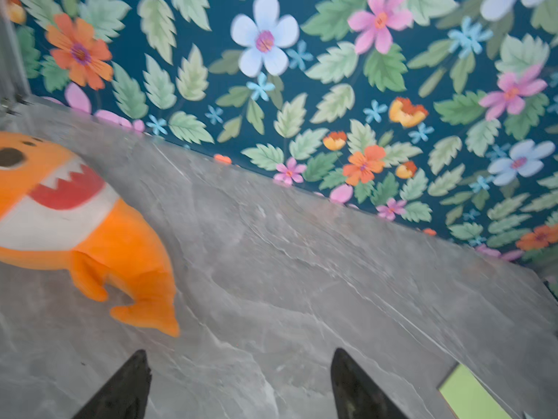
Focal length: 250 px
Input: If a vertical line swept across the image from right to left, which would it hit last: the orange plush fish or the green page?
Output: the orange plush fish
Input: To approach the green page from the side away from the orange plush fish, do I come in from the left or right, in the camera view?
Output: right
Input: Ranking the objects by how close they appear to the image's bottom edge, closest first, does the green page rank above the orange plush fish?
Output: yes
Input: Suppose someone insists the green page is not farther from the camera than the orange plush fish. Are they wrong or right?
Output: wrong
